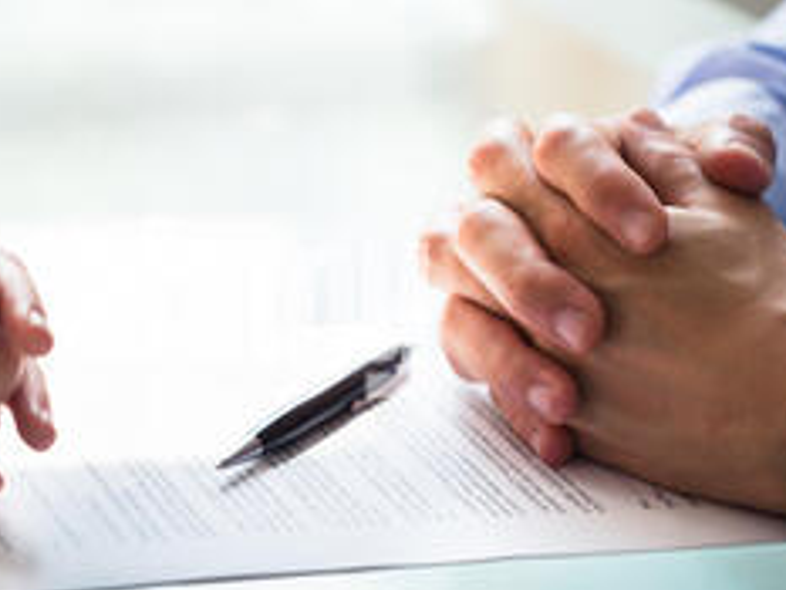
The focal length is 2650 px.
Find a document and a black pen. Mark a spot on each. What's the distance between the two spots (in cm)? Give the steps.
Document: at (288, 510), depth ≈ 76.3 cm
Black pen: at (325, 406), depth ≈ 81.4 cm
Gap across the image ≈ 3.1 cm
Depth gap = 81.4 − 76.3 = 5.1 cm
Distance = √(gap across the image² + depth gap²) = √(3.1² + 5.1²) = 6.0 cm
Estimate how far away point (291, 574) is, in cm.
73.1
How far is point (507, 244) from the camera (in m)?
0.841
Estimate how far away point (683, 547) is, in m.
0.755
